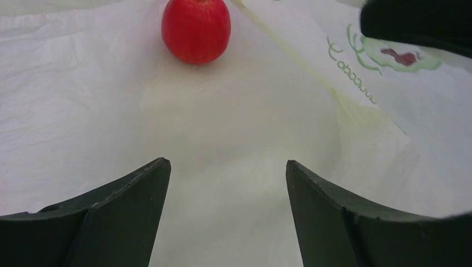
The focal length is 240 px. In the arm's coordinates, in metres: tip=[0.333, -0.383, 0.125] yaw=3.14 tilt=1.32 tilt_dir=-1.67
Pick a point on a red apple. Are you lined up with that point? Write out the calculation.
Red apple: pixel (196, 30)
Spot straight below the gripper: (192, 193)
Error right in the picture ≈ -0.020 m
Error up in the picture ≈ 0.152 m
Picture right, in the arm's axes = (cos(yaw), sin(yaw)) = (cos(3.14), sin(3.14)) = (-1.000, 0.002)
Picture up, in the arm's axes = (-sin(yaw), cos(yaw)) = (-0.002, -1.000)
Move = error right * picture right + error up * picture up = -0.020 * (-1.000, 0.002) + 0.152 * (-0.002, -1.000) = (0.020, -0.152) m
New position = tip + move = (0.333, -0.383) + (0.020, -0.152) = (0.353, -0.535) m
Length of the move = sqrt(0.020^2 + (-0.152)^2) = 0.153 m
Lined up (within 0.02 m)? 0.153 >= 0.02, so no
